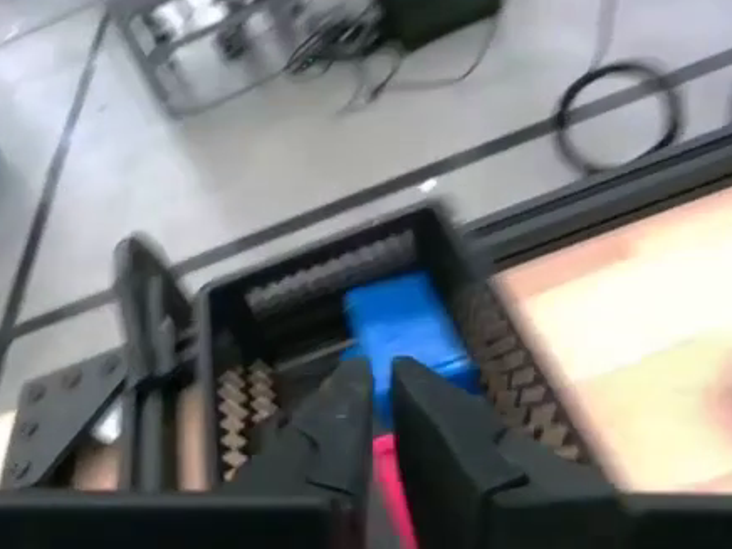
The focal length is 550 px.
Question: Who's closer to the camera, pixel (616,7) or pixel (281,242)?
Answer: Pixel (281,242).

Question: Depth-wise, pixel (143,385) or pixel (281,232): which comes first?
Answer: Pixel (143,385).

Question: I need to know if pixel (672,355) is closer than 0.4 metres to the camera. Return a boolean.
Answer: True

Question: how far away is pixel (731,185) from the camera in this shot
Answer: 0.26 metres.

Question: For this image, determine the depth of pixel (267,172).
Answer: 1.86 metres.

